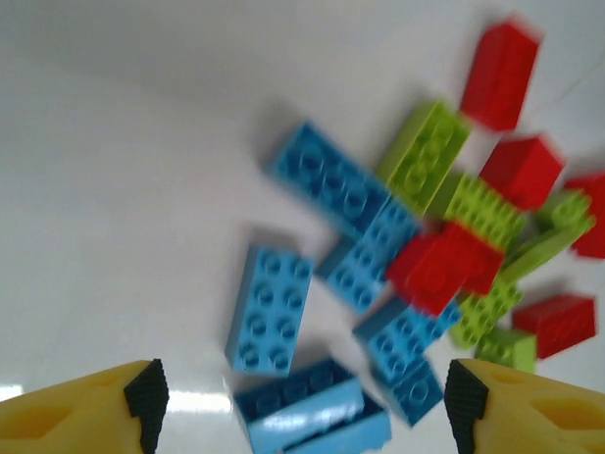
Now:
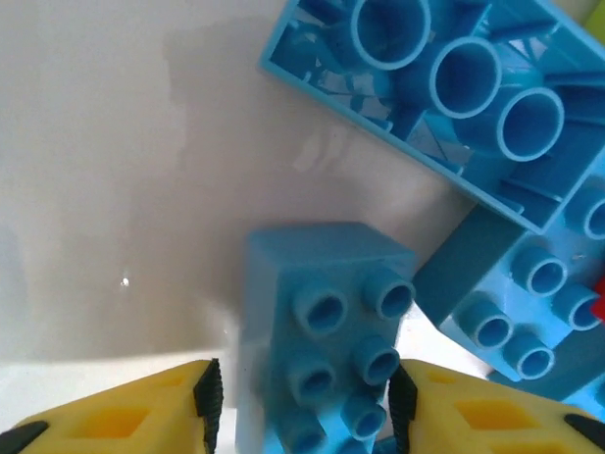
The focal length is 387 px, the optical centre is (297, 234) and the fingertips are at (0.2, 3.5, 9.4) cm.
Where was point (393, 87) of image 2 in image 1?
[311, 182]
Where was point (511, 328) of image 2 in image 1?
[354, 283]
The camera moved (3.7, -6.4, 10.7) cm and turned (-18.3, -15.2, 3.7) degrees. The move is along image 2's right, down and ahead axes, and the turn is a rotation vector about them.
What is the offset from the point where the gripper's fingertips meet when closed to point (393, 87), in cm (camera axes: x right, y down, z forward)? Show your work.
In image 1: (311, 182)
Lens distortion: too large to triangulate
Depth by eye ≈ 7.4 cm
Right of the camera = (x − centre x) × depth / focal length = (393 − 297) × 7.4 / 387 = 1.8 cm
Down from the camera = (y − centre y) × depth / focal length = (87 − 234) × 7.4 / 387 = -2.8 cm
From the fingertips = (right, down, depth) − fingertips = (1.8, -2.8, 7.4) − (0.2, 3.5, 9.4) = (1.6, -6.3, -2.0) cm
If I closed now, would that point be between the fingertips? no
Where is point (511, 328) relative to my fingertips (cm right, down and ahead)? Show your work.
In image 1: (354, 283)
Lens distortion: small
With the camera's turn undone = (354, 283) rotated by (18.3, 15.2, -3.7) degrees = (467, 149)
Disparity in y = 149 − 328 = -179 px
Pixels from centre = 149 − 234 = -85 px
Depth = (focal length × move down − pixels from centre × move ahead) / disparity = (387 × (-6.4) − (-85) × 10.7) / (-179) = (-2476.8 − (-909.5)) / (-179) = -1567.3 / (-179) = 8.8 cm
Right of the camera = (x − centre x) × depth / focal length = (511 − 297) × 8.8 / 387 = 4.9 cm
Down from the camera = (y − centre y) × depth / focal length = (328 − 234) × 8.8 / 387 = 2.1 cm
From the fingertips = (right, down, depth) − fingertips = (4.9, 2.1, 8.8) − (0.2, 3.5, 9.4) = (4.7, -1.4, -0.6) cm
If I closed now, would that point be between the fingertips? maybe
